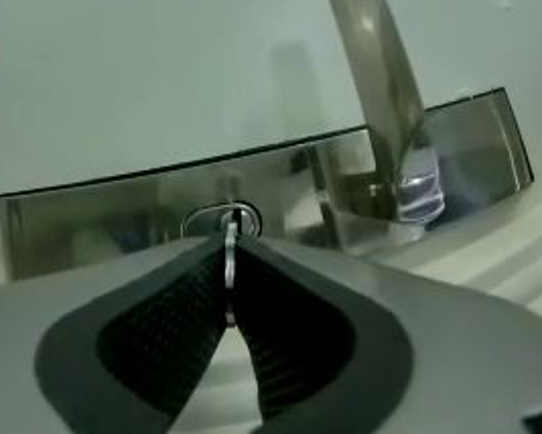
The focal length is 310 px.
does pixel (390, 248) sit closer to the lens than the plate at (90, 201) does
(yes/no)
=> No.
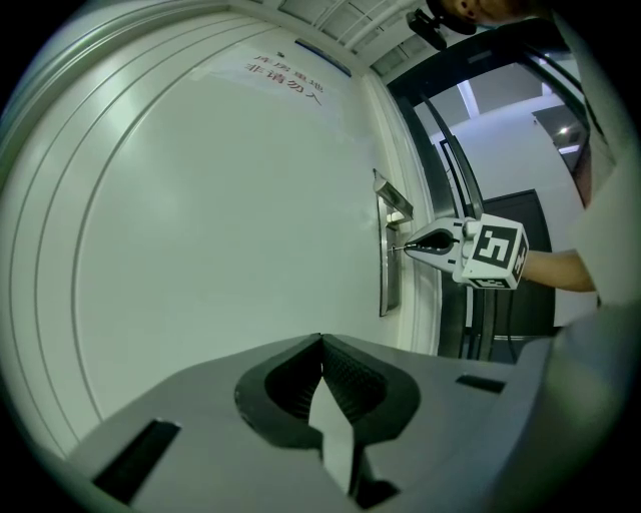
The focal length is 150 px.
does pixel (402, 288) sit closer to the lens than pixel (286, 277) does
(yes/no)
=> No.
